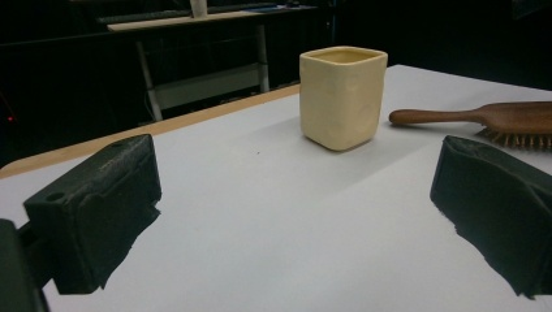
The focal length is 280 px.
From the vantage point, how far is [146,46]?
1517mm

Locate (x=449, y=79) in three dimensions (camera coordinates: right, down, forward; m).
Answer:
(0.355, -0.156, 0.574)

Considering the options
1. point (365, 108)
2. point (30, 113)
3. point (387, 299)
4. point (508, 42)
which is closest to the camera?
point (387, 299)

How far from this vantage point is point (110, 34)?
0.980 metres

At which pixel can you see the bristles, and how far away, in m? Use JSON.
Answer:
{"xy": [517, 138], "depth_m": 0.342}

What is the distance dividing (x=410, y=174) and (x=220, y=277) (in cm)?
22.5

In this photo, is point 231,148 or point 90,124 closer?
point 231,148

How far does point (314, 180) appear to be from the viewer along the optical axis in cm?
30.8

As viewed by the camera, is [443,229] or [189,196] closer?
[443,229]

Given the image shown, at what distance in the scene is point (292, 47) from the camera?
246.2 centimetres

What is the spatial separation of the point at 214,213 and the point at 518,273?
23.5 centimetres

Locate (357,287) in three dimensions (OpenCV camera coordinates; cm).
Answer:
(5.7, 9.2, 19.7)

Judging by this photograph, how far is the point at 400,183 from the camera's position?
29.5 centimetres

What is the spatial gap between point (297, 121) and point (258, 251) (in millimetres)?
254

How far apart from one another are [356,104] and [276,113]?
179 mm

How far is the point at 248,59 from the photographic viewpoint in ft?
7.105

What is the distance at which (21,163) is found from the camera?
403mm

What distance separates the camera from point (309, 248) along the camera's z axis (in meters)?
0.228
